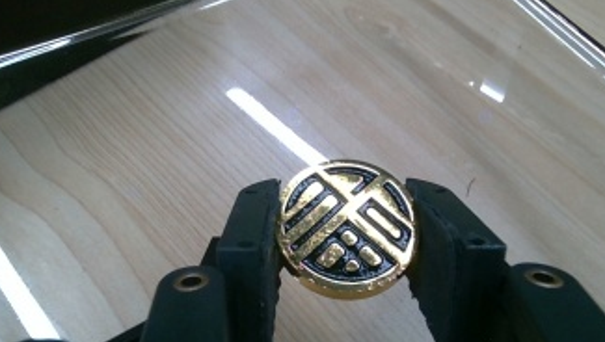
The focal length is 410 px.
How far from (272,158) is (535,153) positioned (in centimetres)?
12.6

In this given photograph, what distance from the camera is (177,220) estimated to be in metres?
0.17

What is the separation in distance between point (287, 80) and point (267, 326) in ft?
0.49

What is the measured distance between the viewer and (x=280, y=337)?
0.484ft

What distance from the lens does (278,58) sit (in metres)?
0.21

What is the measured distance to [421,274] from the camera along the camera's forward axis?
8.6 centimetres

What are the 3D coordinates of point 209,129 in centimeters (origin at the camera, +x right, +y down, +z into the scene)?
(-4.3, -1.9, 18.7)

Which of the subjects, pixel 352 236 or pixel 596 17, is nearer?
pixel 352 236

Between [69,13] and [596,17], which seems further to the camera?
[596,17]

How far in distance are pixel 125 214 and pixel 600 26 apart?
280 mm

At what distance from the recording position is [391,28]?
0.737ft

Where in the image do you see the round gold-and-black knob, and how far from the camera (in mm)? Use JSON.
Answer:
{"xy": [347, 229], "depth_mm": 89}

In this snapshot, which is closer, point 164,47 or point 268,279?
point 268,279

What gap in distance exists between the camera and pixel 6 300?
5.79 inches

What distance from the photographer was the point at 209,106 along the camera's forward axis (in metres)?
0.19

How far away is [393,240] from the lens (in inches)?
3.41

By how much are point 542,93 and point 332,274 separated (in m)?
0.19

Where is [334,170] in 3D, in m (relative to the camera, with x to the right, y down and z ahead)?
(0.008, 0.000, 0.096)
